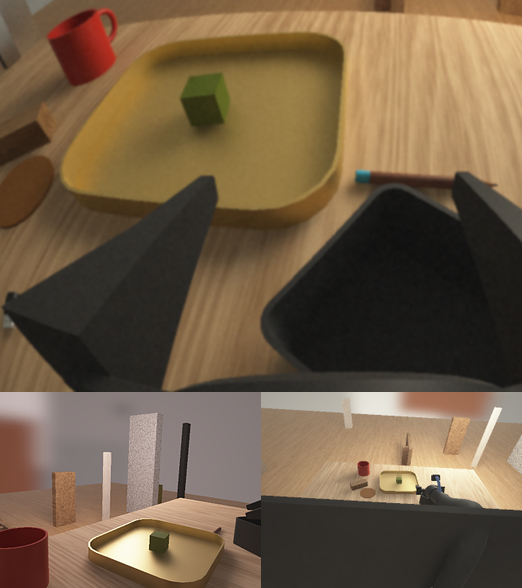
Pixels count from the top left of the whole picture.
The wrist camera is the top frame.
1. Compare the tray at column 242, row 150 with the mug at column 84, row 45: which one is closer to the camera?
Of the tray at column 242, row 150 and the mug at column 84, row 45, nearest the camera position is the tray.
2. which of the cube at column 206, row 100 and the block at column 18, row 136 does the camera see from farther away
Of the cube at column 206, row 100 and the block at column 18, row 136, the more remote from the camera is the block.
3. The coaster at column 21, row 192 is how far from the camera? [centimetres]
The coaster at column 21, row 192 appears at a camera distance of 31.9 centimetres.
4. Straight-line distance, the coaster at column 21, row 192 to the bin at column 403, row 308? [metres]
The segment joining the coaster at column 21, row 192 and the bin at column 403, row 308 has a length of 0.372 metres.
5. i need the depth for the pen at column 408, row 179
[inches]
The distance from the camera to the pen at column 408, row 179 is 9.0 inches.
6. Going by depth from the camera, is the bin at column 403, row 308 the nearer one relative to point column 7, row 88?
yes
